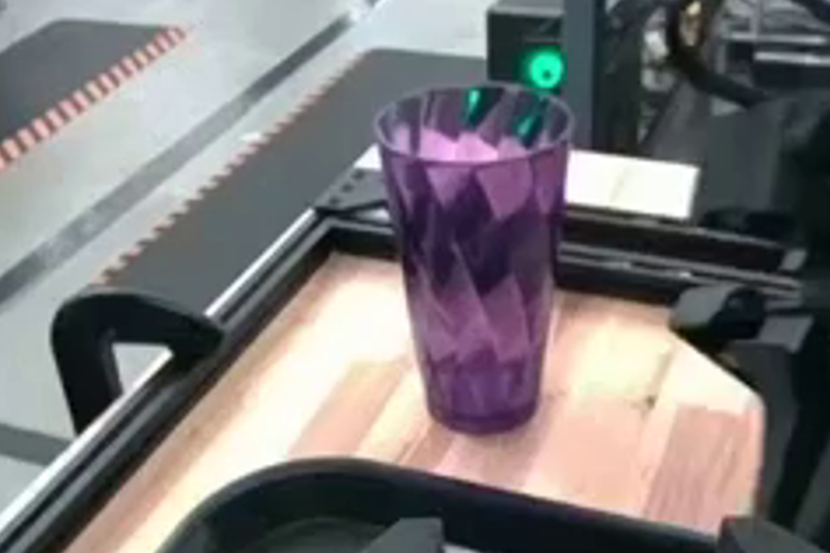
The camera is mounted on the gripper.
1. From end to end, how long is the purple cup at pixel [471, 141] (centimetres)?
Looks like 17.0 centimetres.
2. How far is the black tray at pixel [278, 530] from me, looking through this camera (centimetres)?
Looks like 52.5 centimetres.
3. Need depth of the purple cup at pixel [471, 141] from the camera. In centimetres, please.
Approximately 54.5 centimetres.
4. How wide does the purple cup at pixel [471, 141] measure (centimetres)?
About 7.3 centimetres.
